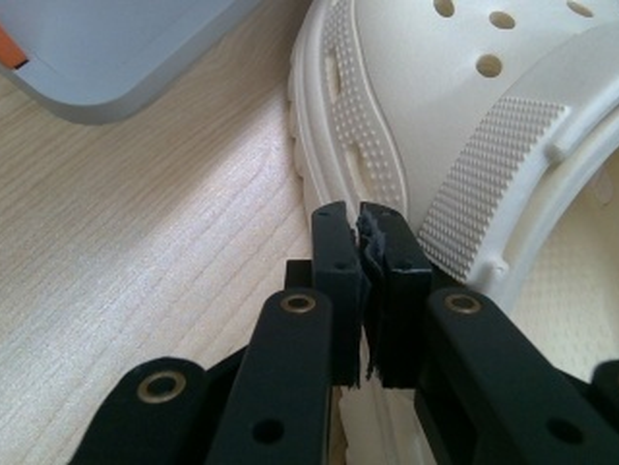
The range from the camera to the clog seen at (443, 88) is 108 mm.
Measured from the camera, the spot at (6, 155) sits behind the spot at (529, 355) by 81 mm.
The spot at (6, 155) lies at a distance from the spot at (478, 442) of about 160 mm.
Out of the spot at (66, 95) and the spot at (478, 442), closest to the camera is the spot at (478, 442).
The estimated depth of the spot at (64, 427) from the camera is 122 mm.
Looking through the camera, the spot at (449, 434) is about 68 mm away.
